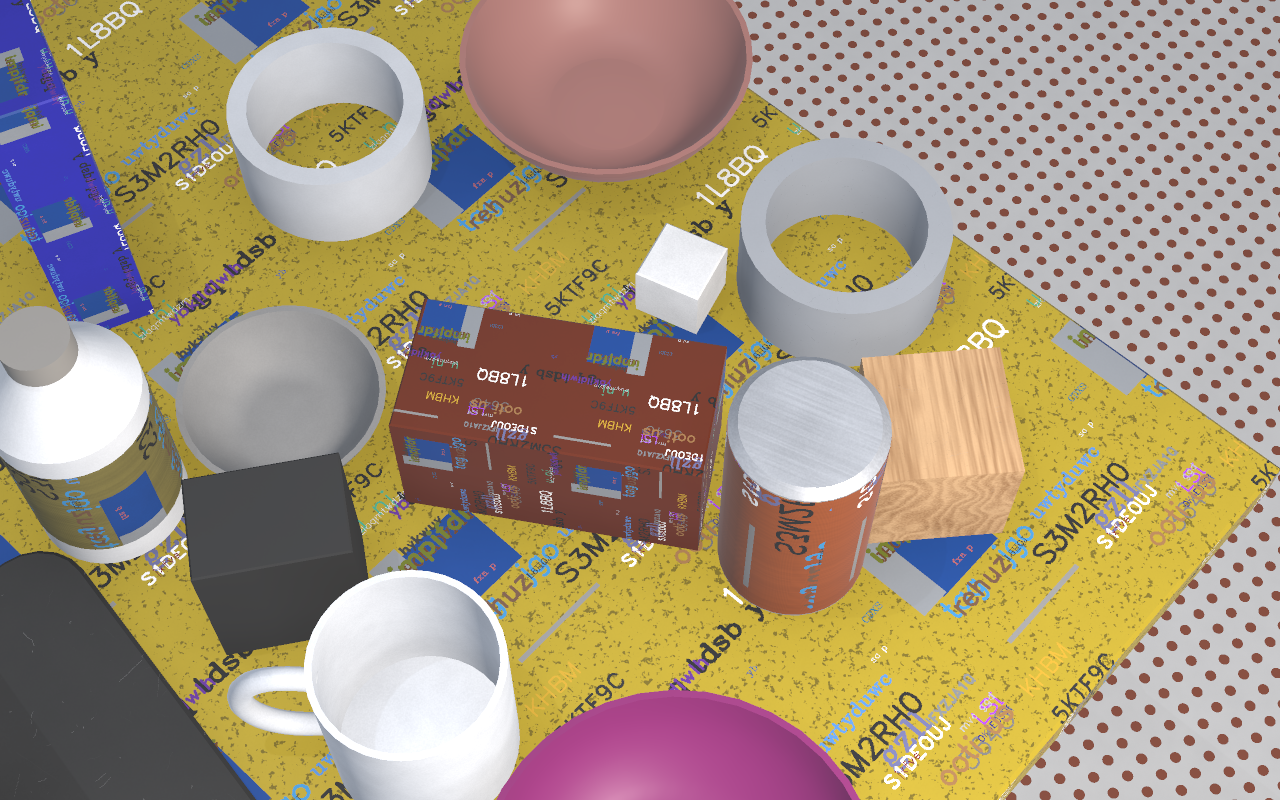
How far does the camera sit from the point at (596, 283)?
(A) 2.556 m
(B) 0.970 m
(C) 1.574 m
(D) 4.149 m
B

What's the camera depth reading for the bowl at (605, 80)?
(A) 2.222 m
(B) 0.696 m
(C) 1.509 m
(D) 1.025 m
D

Is the distance from the camera to the cube at (681, 278) smaller than the distance from the camera to the point at (513, 797)?
(A) No
(B) Yes
A

Pick the nearer of the point at (1147, 236) and the point at (723, 544).
(A) the point at (1147, 236)
(B) the point at (723, 544)
B

